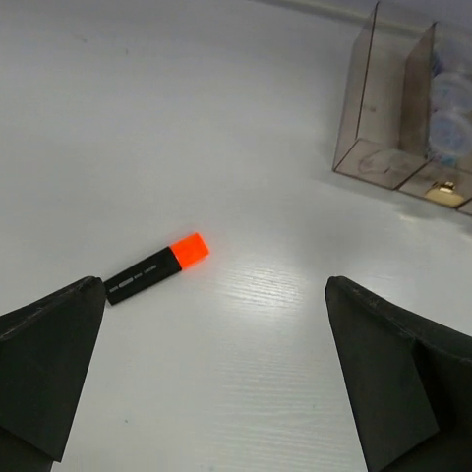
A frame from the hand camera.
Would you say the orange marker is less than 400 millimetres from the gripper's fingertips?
yes
